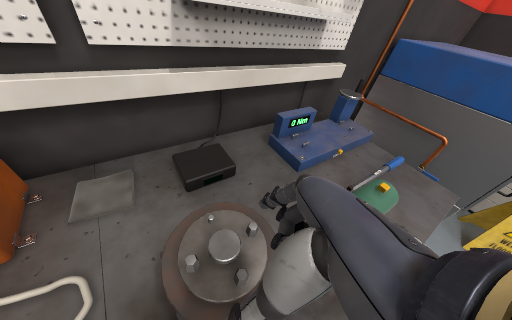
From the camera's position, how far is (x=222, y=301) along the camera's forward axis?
0.26 metres

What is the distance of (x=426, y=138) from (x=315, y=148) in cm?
81.8

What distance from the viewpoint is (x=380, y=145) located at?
49.58 inches

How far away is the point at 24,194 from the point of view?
0.44 meters

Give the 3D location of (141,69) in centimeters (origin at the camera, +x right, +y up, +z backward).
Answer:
(-29.8, 23.5, -48.5)

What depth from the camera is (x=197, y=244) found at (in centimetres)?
31.3

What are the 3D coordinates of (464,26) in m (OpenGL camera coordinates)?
(1.645, 1.054, -1.471)

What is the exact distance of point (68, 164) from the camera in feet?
1.74

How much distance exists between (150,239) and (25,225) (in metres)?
0.27

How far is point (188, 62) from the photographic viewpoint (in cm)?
53.9

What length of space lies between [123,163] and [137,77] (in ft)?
0.89

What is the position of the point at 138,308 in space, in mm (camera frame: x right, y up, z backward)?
(-210, -265, -333)

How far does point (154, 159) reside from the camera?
24.01 inches

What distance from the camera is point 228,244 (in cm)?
30.6

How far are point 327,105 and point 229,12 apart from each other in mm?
767

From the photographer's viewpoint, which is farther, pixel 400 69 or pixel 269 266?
pixel 400 69

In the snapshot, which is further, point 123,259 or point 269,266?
point 123,259

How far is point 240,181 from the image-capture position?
59.1cm

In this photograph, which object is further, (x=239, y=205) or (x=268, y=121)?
(x=268, y=121)

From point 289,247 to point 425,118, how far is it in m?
1.34

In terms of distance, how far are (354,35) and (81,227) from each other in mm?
1188

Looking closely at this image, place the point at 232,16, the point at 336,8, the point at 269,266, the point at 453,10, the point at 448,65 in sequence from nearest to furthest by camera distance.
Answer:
the point at 269,266 < the point at 232,16 < the point at 336,8 < the point at 448,65 < the point at 453,10

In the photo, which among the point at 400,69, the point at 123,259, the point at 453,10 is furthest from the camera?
the point at 453,10
